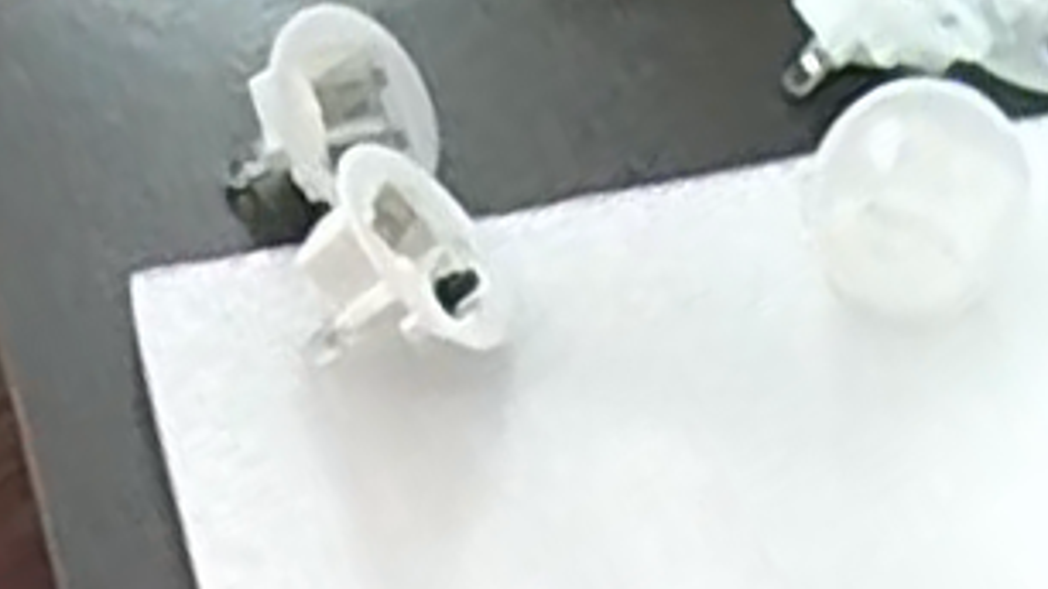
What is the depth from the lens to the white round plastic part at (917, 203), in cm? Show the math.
Edges: (917, 77), (917, 325)
Real size parallel to the image plane ≈ 3.6 cm
Apparent size = 325 − 77 = 248 px
Focal length ≈ 2100 px
Depth = focal length × real size / apparent size = 2100 × 3.6 / 248 = 30.5 cm
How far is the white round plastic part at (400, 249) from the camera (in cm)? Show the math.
Edges: (356, 144), (354, 345)
Real size parallel to the image plane ≈ 2.8 cm
Apparent size = √((356 − 354)² + (345 − 144)²) = 201 px
Depth = focal length × real size / apparent size = 2100 × 2.8 / 201 = 29.3 cm
